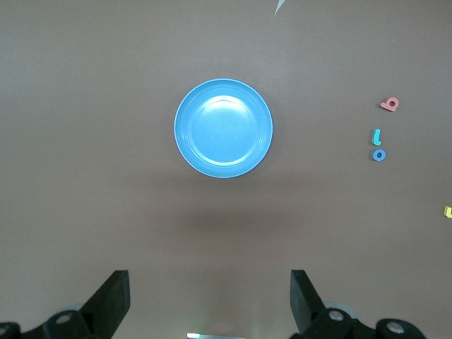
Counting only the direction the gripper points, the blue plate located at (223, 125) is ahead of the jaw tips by 411 mm.
